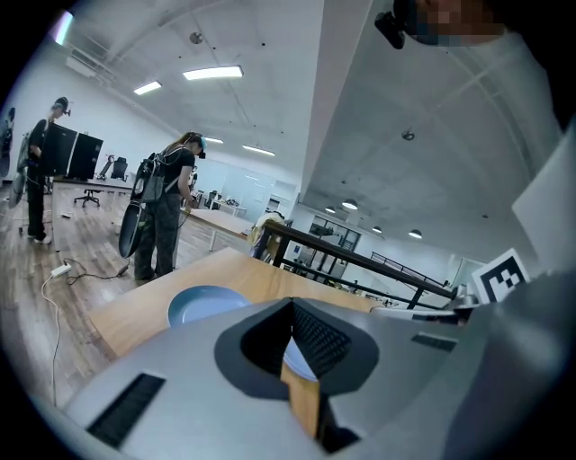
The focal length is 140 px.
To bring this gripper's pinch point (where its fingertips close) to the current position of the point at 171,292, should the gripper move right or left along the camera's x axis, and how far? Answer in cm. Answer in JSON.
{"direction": "left", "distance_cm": 36.1}

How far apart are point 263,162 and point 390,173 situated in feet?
14.640

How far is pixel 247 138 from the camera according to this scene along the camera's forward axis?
454.6 cm

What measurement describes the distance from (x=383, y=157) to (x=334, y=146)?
133.2 centimetres

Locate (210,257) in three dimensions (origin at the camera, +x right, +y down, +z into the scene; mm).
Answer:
(-396, 132, 629)

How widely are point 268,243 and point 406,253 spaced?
6884mm

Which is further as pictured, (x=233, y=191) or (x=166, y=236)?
(x=233, y=191)

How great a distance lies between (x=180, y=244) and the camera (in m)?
1.986

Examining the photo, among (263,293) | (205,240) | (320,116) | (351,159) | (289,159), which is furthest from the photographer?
(289,159)

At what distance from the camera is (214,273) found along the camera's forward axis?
20.49 inches

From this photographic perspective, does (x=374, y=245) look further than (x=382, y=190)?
Yes

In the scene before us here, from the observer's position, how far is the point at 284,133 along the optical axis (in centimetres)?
383.8

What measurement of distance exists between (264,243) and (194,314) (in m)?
0.708

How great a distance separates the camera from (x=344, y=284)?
0.966 metres

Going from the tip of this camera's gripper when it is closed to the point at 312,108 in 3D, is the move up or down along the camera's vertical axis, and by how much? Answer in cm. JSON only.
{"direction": "up", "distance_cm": 122.1}

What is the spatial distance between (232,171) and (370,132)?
15.872 feet

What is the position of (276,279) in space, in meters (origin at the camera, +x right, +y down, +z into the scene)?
(-0.059, 0.255, 0.687)

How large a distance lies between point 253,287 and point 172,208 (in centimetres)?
100.5

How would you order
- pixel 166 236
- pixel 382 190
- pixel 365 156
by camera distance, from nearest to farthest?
pixel 166 236 < pixel 365 156 < pixel 382 190

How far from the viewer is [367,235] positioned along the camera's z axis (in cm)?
663.1

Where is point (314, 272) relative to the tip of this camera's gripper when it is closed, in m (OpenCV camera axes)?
(0.189, 0.254, 0.864)

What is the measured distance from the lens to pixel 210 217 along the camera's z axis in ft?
4.652

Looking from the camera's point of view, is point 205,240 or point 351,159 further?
point 351,159

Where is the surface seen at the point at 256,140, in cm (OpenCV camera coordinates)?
(-121.8, -357.5, 466.4)

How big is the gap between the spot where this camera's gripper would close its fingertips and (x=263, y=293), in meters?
0.480

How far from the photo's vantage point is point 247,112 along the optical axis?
3.180 meters

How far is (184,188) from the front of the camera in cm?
95.2
